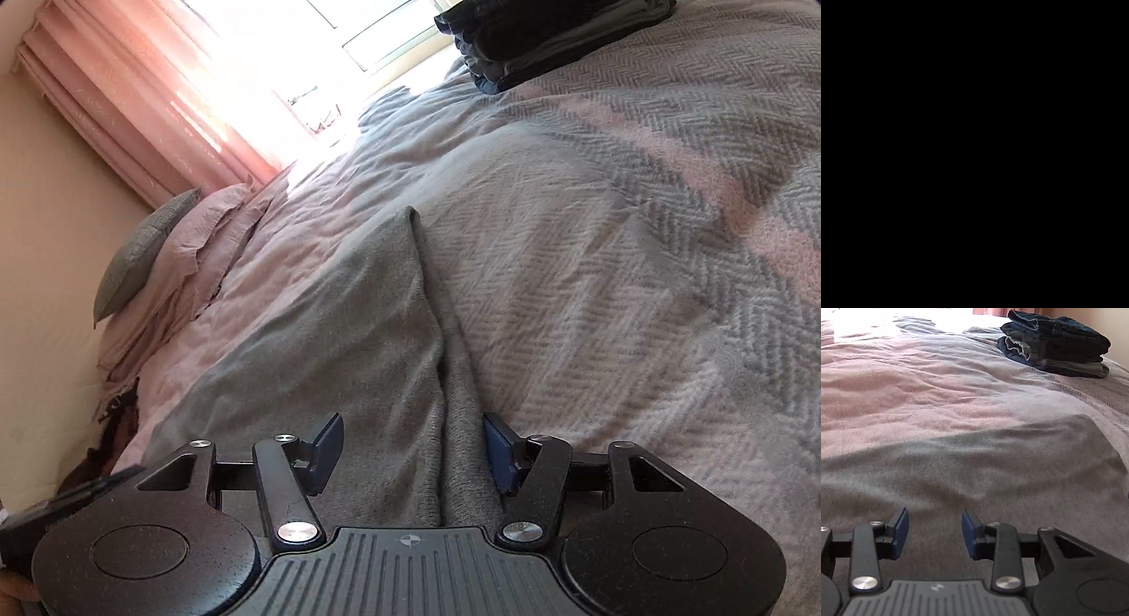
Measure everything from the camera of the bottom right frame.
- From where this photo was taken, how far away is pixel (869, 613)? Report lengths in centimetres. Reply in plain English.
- Pixel (869, 613) is at a depth of 4.6 centimetres.
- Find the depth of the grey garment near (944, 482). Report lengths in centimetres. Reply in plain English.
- The z-distance from the camera to the grey garment near (944, 482) is 21.5 centimetres.
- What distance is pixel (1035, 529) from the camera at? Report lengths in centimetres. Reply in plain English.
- The range from the camera to pixel (1035, 529) is 20.2 centimetres.
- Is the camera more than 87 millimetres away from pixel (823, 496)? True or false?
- True
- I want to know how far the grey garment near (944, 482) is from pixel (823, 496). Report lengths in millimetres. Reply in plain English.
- As the crow flies, the grey garment near (944, 482) to pixel (823, 496) is 109 millimetres.
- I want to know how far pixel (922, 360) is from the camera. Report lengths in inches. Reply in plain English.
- Relative to the camera, pixel (922, 360) sits at a depth of 22.0 inches.
